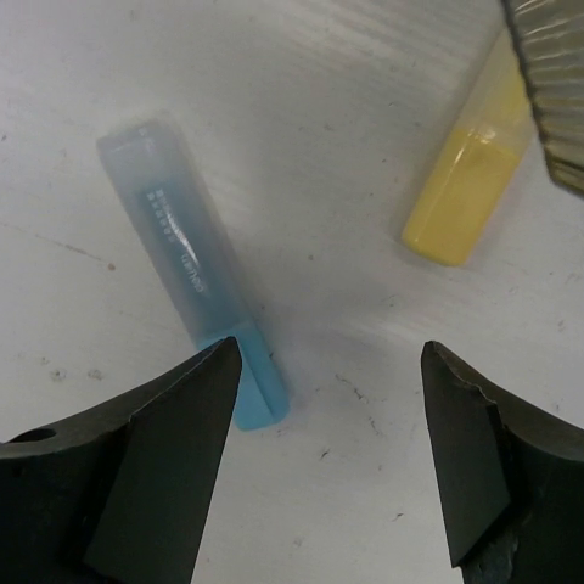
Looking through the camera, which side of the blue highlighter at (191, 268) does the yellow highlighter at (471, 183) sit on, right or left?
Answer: Right.
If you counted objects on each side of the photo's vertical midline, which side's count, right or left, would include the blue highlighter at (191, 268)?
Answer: Left.
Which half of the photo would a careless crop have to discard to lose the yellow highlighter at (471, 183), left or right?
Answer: Right.
